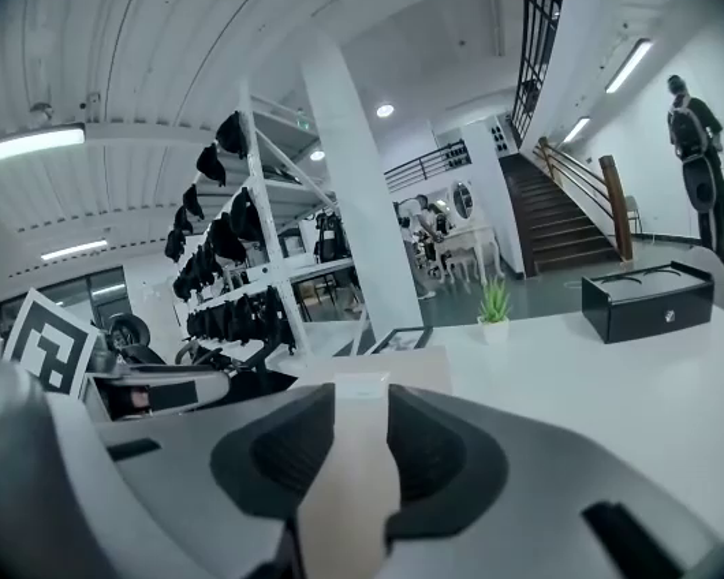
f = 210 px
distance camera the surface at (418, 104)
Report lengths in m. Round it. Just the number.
4.21

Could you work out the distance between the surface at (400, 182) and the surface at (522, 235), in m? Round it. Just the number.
4.23

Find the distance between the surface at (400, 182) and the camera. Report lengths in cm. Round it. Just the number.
548

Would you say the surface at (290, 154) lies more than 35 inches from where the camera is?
yes

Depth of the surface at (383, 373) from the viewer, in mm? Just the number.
269

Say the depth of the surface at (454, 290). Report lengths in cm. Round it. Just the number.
280

